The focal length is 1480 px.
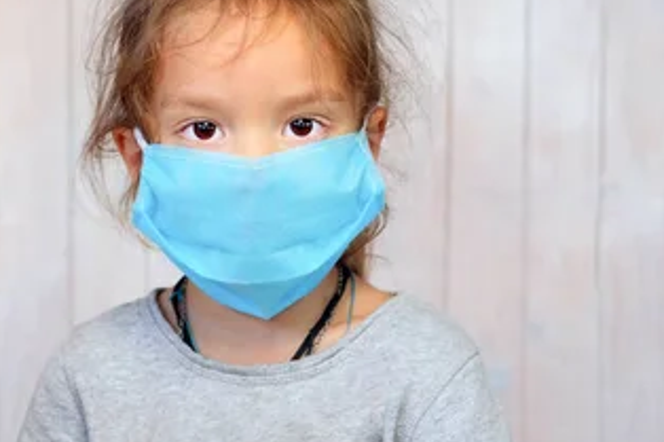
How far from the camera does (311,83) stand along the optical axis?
1.62 m

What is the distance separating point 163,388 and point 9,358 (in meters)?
0.96

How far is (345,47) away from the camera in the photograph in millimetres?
1677

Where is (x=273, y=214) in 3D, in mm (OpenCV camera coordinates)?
(-64, -7, 1618)

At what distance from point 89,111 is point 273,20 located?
39.1 inches

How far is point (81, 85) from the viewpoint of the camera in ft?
8.41

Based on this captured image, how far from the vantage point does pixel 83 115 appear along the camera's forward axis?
2.56 meters

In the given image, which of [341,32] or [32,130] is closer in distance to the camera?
[341,32]

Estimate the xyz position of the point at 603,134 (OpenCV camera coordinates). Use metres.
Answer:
(0.47, -0.15, 2.60)

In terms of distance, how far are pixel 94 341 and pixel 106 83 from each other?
352 millimetres

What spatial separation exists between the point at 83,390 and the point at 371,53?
20.4 inches

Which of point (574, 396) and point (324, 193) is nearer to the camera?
point (324, 193)

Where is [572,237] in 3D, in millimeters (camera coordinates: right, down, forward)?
(418, 30, 2605)

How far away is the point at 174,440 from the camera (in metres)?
1.66

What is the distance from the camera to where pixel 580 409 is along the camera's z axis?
2.61 meters

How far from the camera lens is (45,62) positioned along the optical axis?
2.56 metres

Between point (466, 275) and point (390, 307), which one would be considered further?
point (466, 275)

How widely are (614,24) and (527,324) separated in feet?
1.78

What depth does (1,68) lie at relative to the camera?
257cm

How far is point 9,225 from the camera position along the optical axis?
8.45ft

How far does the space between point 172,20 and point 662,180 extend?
4.00 feet
